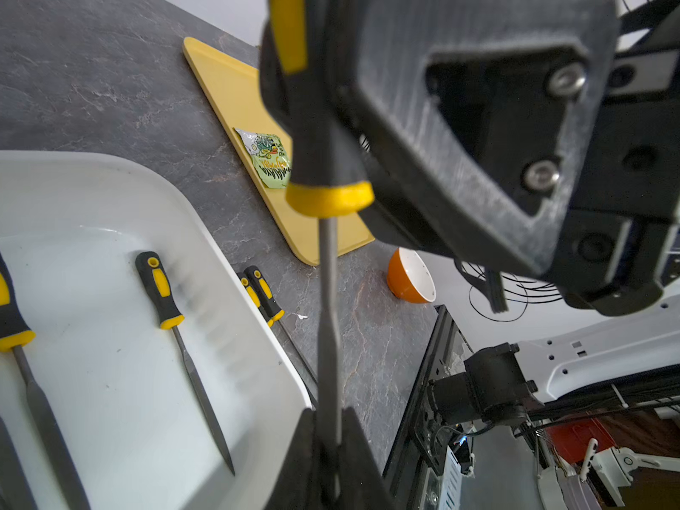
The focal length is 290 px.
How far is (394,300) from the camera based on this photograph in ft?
1.808

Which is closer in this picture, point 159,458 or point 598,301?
point 598,301

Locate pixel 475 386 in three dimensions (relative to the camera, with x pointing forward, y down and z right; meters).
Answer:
(0.413, 0.175, 0.192)

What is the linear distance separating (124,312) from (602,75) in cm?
26.8

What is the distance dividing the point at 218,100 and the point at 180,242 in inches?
11.42

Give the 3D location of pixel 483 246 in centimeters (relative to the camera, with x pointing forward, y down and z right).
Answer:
(7.0, -0.2, 3.4)

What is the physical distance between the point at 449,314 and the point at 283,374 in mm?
616

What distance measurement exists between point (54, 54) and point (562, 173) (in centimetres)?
41.2

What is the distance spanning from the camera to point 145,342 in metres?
0.203

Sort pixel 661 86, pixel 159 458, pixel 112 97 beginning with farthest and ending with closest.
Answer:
pixel 112 97 → pixel 159 458 → pixel 661 86

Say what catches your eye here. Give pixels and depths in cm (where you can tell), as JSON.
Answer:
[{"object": "white storage box", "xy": [107, 375], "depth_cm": 17.9}, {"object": "orange bowl", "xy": [409, 275]}]

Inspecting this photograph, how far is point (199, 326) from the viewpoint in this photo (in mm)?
236

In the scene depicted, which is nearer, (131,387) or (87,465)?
(87,465)

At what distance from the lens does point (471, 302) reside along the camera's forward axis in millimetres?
720

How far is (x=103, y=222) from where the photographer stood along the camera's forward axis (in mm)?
212

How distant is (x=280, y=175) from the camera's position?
445 mm

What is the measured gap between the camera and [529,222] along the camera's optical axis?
0.229ft

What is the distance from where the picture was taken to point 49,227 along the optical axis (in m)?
0.185
